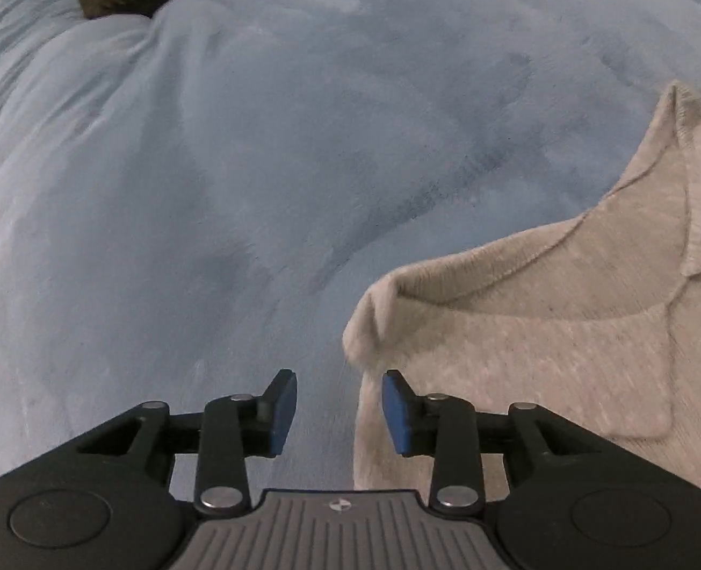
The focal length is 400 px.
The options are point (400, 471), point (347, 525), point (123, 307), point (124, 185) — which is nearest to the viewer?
point (347, 525)

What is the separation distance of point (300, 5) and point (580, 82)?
259 millimetres

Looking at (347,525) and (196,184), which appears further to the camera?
(196,184)

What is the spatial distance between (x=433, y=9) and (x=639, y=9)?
0.646ft

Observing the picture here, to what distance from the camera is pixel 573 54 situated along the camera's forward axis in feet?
0.74

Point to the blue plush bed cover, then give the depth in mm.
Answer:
[260, 154], 238 mm

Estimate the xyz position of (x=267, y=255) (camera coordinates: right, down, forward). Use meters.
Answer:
(-0.043, -0.016, 0.209)

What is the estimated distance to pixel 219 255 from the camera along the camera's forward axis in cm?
21.1

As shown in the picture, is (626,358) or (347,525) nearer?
(347,525)

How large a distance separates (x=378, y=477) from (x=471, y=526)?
10.8 cm

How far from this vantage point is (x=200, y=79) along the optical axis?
28.7 centimetres

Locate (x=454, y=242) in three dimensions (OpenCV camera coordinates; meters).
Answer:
(0.052, -0.021, 0.198)

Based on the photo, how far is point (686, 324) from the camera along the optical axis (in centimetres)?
16.0

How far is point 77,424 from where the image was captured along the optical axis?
17.1 centimetres

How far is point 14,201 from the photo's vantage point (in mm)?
242

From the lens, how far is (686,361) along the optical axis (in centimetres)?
15.4

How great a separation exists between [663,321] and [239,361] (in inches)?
8.50

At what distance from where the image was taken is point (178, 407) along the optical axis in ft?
0.57
